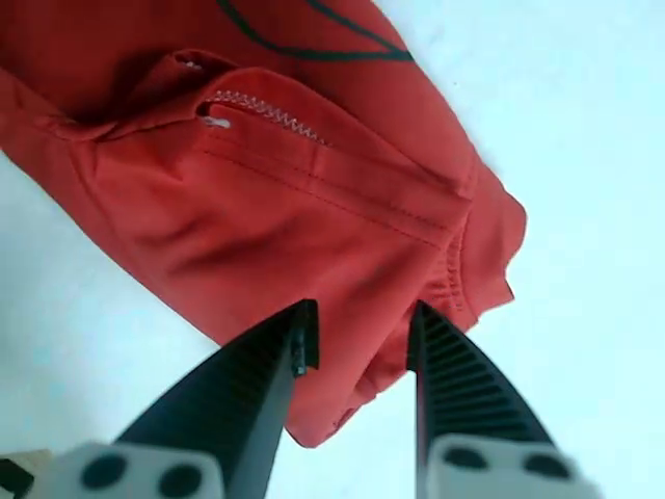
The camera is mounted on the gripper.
Please report the distance between the lens and point 163,215. I need it in inches.
~6.3 inches
I'd like the distance from the camera to point 398,466. I need it in inches.
~8.6 inches
From where the camera sits, does point 475,430 lie nearer than point 357,259?
yes
How far away does point 283,57 sit from the point where this was shot (inches)?
~6.3 inches
Give me the depth of point 330,467. I need it in inches.
~8.4 inches
what is distance of point 588,373 to the camera
I need it in inches.
~8.8 inches
